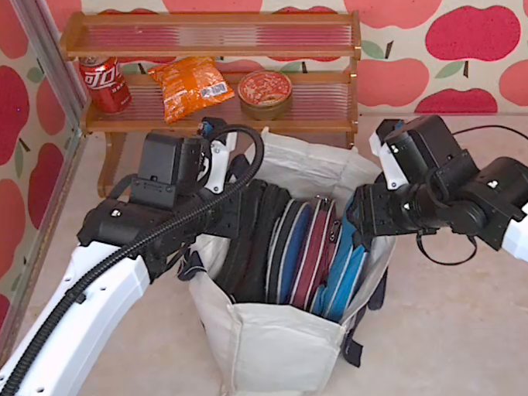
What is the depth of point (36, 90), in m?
1.104
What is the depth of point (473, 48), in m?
1.147
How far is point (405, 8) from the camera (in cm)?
108.5
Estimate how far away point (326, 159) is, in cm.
85.4
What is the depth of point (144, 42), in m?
1.186
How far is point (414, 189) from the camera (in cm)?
66.6
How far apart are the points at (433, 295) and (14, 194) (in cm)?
77.4
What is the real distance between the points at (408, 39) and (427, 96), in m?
0.159
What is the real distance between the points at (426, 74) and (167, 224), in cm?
80.5
